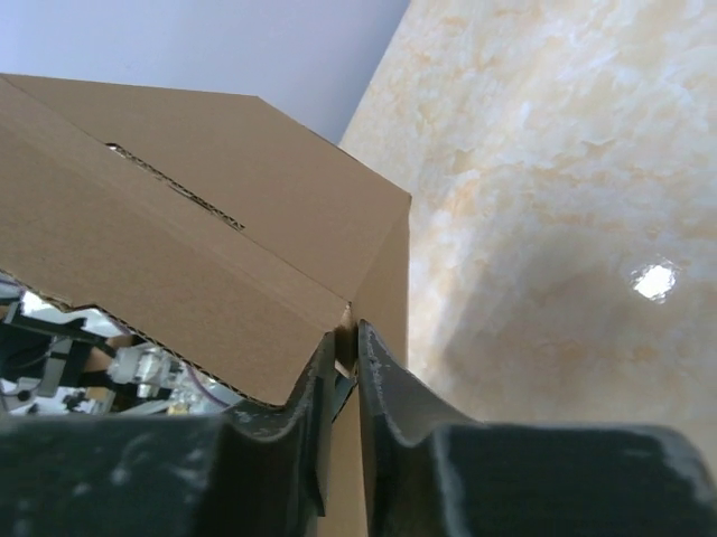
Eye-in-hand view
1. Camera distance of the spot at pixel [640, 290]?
27.3 centimeters
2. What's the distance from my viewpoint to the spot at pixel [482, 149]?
43.4 centimeters
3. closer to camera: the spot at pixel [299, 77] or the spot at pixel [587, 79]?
The spot at pixel [587, 79]
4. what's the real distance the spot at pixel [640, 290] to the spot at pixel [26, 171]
30.9 centimeters
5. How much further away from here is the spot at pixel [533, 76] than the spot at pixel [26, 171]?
29.4 centimeters
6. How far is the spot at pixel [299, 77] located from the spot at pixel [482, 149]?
40.3 centimeters
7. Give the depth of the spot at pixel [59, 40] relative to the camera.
59.1 centimeters
